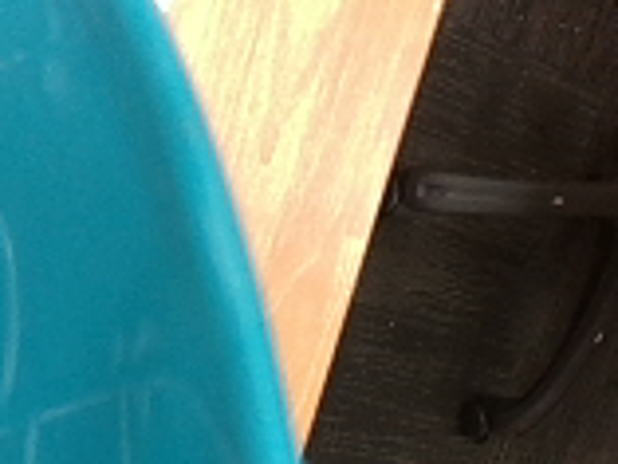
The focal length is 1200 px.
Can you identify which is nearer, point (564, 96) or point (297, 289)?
point (297, 289)

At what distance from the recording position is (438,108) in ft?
4.650

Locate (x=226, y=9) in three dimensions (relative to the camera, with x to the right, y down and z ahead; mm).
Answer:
(-22, -59, 324)

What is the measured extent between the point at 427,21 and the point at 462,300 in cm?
116.4

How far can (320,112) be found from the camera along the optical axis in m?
0.353

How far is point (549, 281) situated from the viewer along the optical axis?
5.275ft

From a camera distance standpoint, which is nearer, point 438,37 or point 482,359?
point 438,37

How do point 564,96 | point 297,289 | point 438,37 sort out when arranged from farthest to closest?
point 564,96, point 438,37, point 297,289

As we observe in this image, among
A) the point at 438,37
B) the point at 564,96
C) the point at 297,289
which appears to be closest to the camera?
the point at 297,289

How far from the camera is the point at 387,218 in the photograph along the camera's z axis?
140.8cm

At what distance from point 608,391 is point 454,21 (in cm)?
63.3

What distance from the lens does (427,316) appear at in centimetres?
148.5

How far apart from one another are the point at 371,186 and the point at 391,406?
3.749ft

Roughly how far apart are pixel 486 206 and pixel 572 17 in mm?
317

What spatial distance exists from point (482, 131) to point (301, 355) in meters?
1.131

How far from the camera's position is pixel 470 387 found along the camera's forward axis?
61.61 inches

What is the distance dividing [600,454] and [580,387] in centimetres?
13.1

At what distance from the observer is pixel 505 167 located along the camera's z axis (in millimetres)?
1507

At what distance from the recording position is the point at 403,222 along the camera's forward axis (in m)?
1.425

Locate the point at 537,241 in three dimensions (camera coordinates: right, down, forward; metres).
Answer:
(0.290, 0.014, 1.575)

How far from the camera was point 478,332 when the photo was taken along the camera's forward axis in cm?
154.7

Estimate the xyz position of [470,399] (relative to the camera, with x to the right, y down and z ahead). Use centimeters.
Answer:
(20.7, 21.6, 156.1)

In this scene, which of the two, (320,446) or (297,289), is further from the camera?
(320,446)
